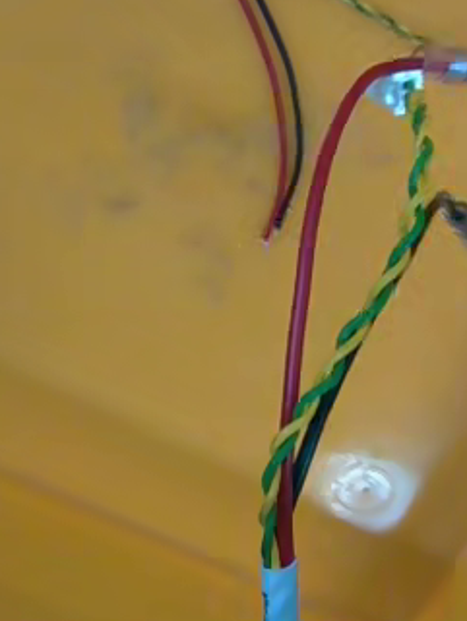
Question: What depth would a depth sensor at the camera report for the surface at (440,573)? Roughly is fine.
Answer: 28 cm

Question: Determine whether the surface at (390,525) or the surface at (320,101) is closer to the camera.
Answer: the surface at (320,101)

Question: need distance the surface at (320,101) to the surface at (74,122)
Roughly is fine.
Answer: 7 cm

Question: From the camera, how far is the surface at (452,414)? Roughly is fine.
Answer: 25 cm

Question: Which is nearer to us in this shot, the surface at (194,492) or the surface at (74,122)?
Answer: the surface at (74,122)

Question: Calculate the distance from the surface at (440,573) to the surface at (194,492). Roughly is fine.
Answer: 10 cm

